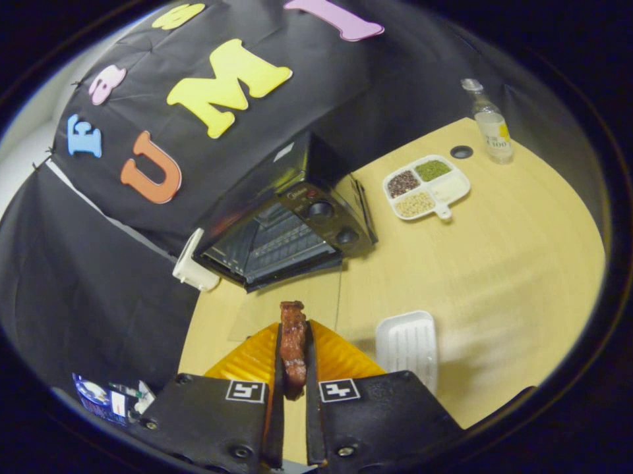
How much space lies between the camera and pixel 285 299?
0.439 metres

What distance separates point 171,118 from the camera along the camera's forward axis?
1.571 ft

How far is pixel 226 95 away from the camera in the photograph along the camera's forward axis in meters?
0.456

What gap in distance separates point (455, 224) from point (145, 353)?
123.6cm

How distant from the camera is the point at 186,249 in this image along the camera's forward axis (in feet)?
2.207

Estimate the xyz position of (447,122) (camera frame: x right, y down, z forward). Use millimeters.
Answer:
(442, -427, 485)

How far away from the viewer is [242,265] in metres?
0.493

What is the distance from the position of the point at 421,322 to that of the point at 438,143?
1.615ft

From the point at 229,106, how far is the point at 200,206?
1.466ft

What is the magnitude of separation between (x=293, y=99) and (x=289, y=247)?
18.90 inches

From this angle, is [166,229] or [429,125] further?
[166,229]

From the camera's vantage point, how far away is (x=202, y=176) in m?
0.646

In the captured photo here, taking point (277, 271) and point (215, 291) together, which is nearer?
point (277, 271)

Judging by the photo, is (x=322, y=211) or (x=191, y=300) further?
(x=191, y=300)

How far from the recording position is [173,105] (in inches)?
17.56

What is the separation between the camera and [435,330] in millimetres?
218

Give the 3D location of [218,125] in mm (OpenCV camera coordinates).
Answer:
(-297, -410, 528)

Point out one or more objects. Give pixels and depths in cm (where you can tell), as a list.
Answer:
- toaster oven (290, 227): 52.7 cm
- table (513, 263)
- white tray (407, 342): 22.9 cm
